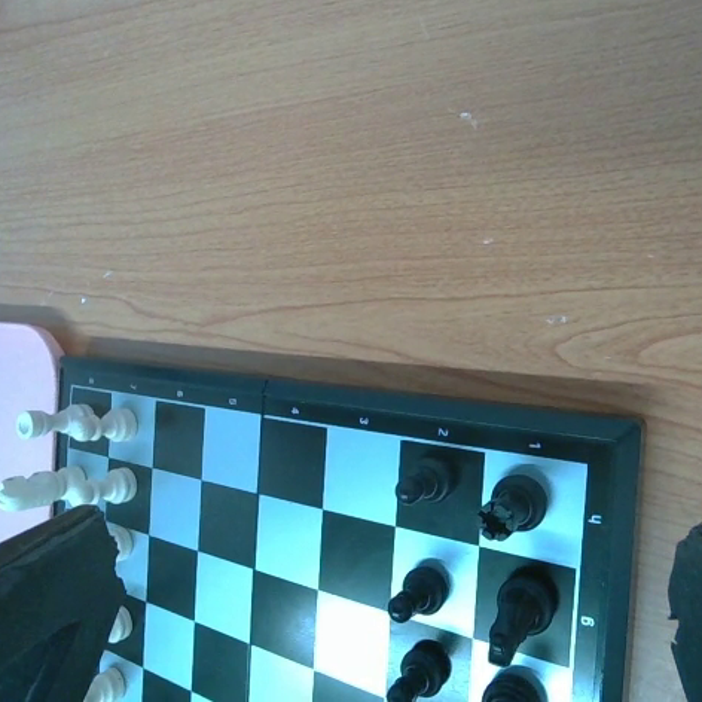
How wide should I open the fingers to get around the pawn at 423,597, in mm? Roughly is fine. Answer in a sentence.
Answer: Measured across, the pawn at 423,597 comes to 14mm.
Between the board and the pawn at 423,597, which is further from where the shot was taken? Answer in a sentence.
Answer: Out of the pawn at 423,597 and the board, the one further from the camera is the board.
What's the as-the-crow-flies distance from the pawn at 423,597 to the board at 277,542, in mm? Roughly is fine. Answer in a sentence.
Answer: Between the pawn at 423,597 and the board at 277,542, the distance is 70mm.
